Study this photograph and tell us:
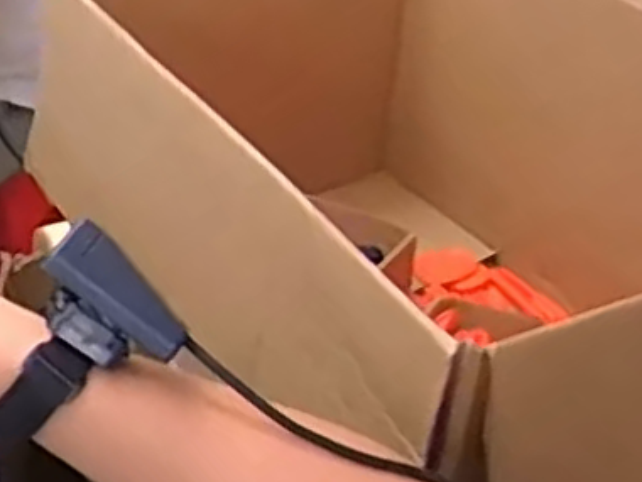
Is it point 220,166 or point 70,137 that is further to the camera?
point 70,137

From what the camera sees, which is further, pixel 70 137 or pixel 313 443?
pixel 70 137

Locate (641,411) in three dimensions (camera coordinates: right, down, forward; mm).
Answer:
(171, 93, 608)

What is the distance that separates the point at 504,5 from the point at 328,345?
51.0 centimetres

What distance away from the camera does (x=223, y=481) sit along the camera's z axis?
464mm

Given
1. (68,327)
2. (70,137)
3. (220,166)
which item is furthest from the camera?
(70,137)

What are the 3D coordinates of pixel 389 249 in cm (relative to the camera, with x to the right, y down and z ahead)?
(6.2, 0.8, 103.4)

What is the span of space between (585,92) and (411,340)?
1.744 feet

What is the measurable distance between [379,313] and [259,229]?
0.13 m

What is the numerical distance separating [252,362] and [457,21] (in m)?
0.52

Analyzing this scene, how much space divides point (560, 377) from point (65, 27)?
0.51 metres

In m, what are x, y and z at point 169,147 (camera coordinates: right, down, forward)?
(-0.108, -0.066, 0.754)

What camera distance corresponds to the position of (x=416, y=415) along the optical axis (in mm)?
566

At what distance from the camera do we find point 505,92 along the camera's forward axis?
1.10 m

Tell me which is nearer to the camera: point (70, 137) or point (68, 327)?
point (68, 327)

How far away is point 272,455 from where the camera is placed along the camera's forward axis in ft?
1.52

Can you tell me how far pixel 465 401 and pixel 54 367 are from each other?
209mm

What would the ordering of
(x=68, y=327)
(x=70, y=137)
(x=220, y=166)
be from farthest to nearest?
(x=70, y=137), (x=220, y=166), (x=68, y=327)

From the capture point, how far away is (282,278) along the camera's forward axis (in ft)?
2.15

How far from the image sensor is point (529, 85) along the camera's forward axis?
42.08 inches

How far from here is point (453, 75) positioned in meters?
1.14

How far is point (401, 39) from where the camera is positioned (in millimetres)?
1161

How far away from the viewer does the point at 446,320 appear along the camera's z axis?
0.96 meters
